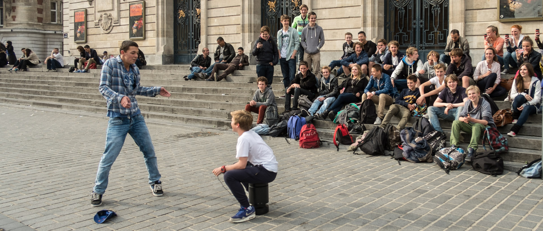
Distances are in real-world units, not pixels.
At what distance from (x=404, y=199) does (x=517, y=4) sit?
10228 millimetres

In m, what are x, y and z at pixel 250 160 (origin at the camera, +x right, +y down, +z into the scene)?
(-0.22, 0.47, 5.02)

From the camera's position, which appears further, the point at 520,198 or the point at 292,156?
the point at 292,156

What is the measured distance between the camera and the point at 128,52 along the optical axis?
5.64m

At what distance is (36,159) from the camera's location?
26.5 feet

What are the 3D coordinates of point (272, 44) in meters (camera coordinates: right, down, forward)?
(0.03, -1.91, 12.82)

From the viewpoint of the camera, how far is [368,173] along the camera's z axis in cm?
699

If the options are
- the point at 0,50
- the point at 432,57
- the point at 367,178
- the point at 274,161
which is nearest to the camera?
the point at 274,161

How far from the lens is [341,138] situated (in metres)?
9.11

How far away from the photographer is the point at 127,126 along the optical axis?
5.68m

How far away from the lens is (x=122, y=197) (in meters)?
5.74

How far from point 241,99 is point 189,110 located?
1.49 meters

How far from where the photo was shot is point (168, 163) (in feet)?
25.4

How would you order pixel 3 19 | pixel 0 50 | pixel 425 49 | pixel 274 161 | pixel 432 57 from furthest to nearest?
1. pixel 3 19
2. pixel 0 50
3. pixel 425 49
4. pixel 432 57
5. pixel 274 161

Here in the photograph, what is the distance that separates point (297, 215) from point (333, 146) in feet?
14.0

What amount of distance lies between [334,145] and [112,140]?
4744 millimetres

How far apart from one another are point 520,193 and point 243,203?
11.5 ft

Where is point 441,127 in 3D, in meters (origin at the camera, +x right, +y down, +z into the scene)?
(3.21, 0.22, 9.05)

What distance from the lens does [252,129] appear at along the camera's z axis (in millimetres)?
10531

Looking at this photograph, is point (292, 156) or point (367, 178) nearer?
point (367, 178)

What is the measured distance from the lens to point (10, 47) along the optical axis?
25.4m

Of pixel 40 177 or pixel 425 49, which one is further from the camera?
pixel 425 49

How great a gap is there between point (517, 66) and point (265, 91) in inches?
228
